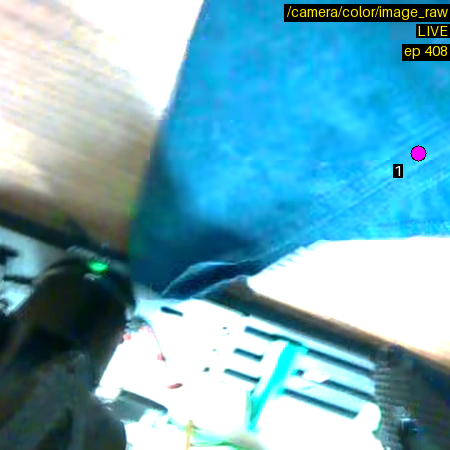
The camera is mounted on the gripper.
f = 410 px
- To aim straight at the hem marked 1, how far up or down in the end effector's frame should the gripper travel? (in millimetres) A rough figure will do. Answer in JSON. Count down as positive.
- {"down_mm": -9}
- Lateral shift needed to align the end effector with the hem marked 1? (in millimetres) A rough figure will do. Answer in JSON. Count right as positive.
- {"right_mm": 104}
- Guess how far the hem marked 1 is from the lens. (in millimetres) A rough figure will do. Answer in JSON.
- {"value_mm": 226}
